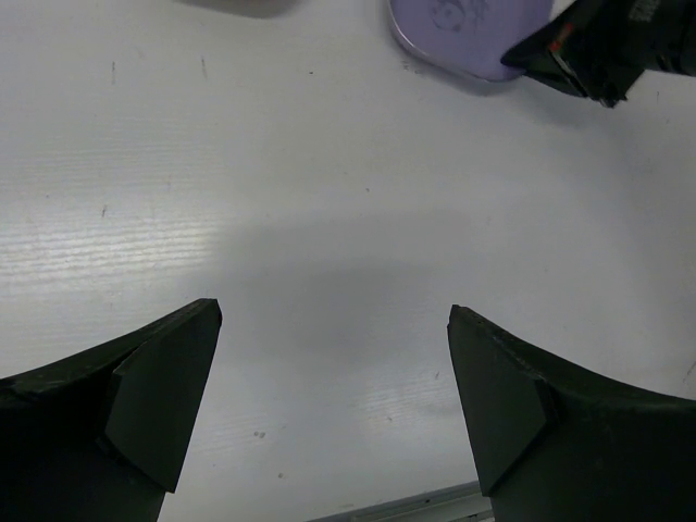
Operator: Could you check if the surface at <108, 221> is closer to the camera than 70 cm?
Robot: Yes.
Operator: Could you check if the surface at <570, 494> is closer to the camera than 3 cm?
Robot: No.
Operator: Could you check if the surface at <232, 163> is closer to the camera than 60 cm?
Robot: Yes.
